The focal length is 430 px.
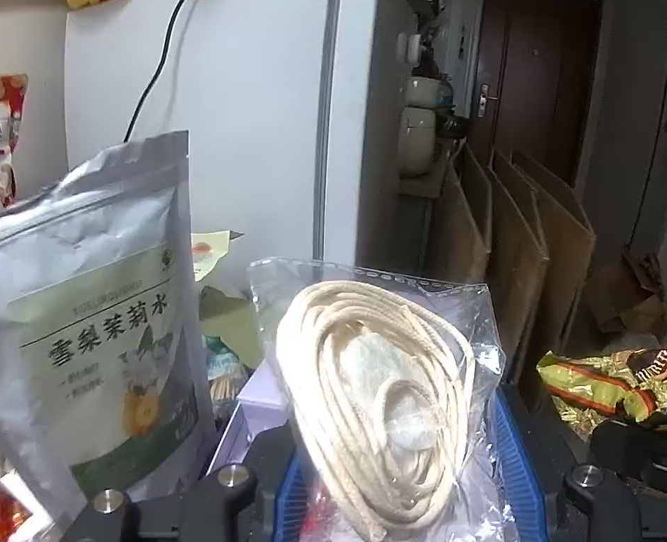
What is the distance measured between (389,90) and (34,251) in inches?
20.77

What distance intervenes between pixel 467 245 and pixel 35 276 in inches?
20.99

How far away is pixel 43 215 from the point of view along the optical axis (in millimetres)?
200

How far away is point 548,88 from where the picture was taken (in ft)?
9.10

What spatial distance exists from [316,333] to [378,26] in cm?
45.3

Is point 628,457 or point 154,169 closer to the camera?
point 628,457

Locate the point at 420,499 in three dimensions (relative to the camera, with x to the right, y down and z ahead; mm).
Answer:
(20, 58, 97)

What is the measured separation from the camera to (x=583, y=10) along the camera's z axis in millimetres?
2389

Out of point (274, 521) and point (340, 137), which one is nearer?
point (274, 521)

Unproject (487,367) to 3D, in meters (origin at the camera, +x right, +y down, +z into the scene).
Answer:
(0.045, 0.029, 0.120)

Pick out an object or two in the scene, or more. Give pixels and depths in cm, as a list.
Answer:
- dark door [533, 73]: 276.2 cm
- white fridge [267, 101]: 49.2 cm
- big silver pouch [77, 319]: 22.4 cm

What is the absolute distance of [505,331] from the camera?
606 mm

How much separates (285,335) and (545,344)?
71.9 cm

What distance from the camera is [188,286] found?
12.11 inches

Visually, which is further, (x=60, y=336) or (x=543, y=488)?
(x=60, y=336)

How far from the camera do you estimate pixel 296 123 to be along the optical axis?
495mm

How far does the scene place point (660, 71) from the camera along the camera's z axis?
1.79m

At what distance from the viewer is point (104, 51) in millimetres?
514
